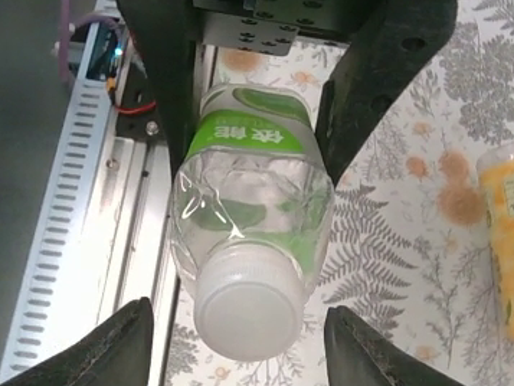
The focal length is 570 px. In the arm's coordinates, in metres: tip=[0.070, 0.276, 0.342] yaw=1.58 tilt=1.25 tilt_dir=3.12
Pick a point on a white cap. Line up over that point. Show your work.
White cap: at (249, 303)
Spot straight below the gripper: (234, 325)
Offset right in the picture ≈ 0.003 m
Offset up in the picture ≈ 0.005 m
Picture right, in the arm's axes = (cos(yaw), sin(yaw)) = (cos(1.58), sin(1.58)) = (-0.009, 1.000)
Picture up, in the arm's axes = (-sin(yaw), cos(yaw)) = (-1.000, -0.009)
Move = offset right · picture right + offset up · picture up = 0.003 · (-0.009, 1.000) + 0.005 · (-1.000, -0.009) = (-0.005, 0.003) m
New position = tip + move = (0.070, 0.276) + (-0.005, 0.003) = (0.065, 0.279) m
Distance to move = √((-0.005)² + 0.003²) = 0.006 m
Lined up before moving (within 0.02 m)? 0.006 < 0.02, so yes
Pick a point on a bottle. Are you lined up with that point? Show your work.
Bottle: at (252, 192)
Spot straight below the gripper: (234, 325)
Offset right in the picture ≈ 0.005 m
Offset up in the picture ≈ 0.047 m
Picture right, in the arm's axes = (cos(yaw), sin(yaw)) = (cos(1.58), sin(1.58)) = (-0.009, 1.000)
Picture up, in the arm's axes = (-sin(yaw), cos(yaw)) = (-1.000, -0.009)
Move = offset right · picture right + offset up · picture up = 0.005 · (-0.009, 1.000) + 0.047 · (-1.000, -0.009) = (-0.047, 0.005) m
New position = tip + move = (0.070, 0.276) + (-0.047, 0.005) = (0.023, 0.281) m
Distance to move = √((-0.047)² + 0.005²) = 0.047 m
Lined up (within 0.02 m)? 0.047 ≥ 0.02, so no
